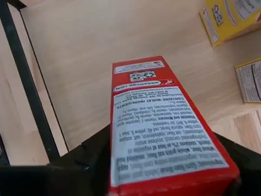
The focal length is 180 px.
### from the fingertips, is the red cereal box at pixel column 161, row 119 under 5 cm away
Yes.

